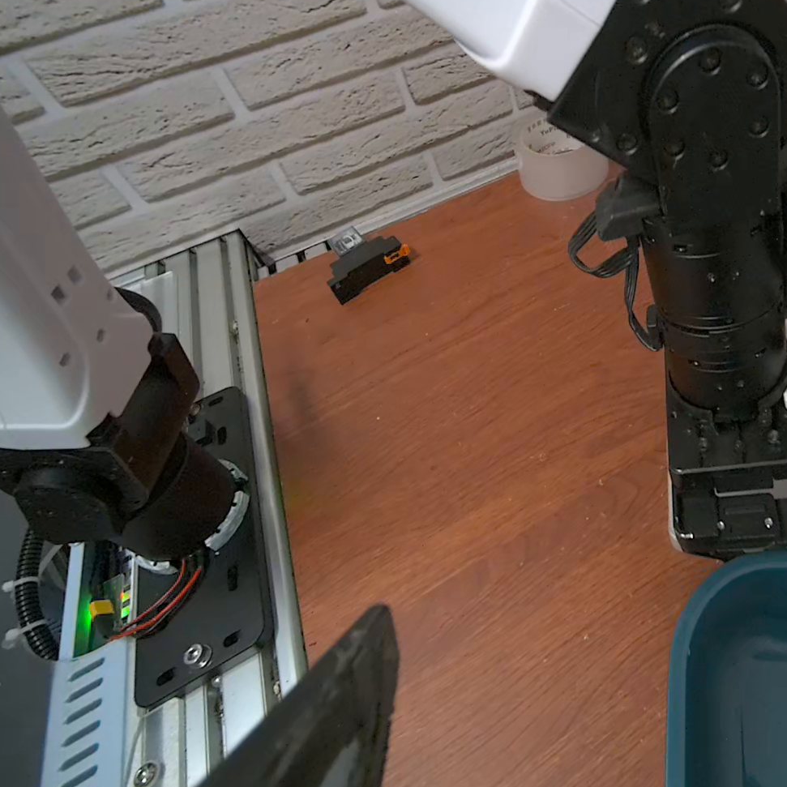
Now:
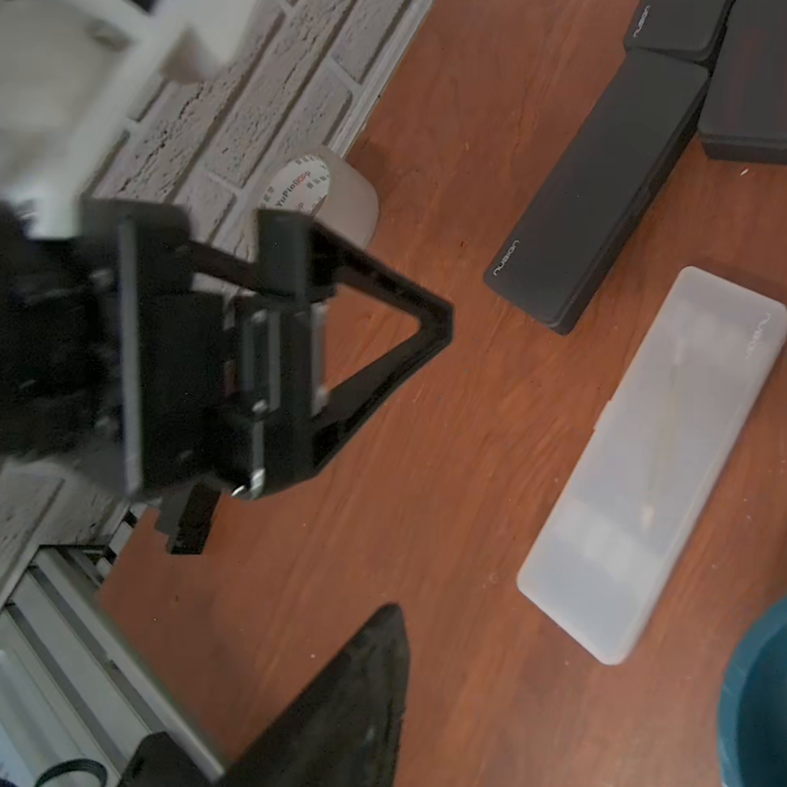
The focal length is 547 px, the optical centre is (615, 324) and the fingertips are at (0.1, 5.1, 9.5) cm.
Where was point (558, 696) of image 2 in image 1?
[542, 566]
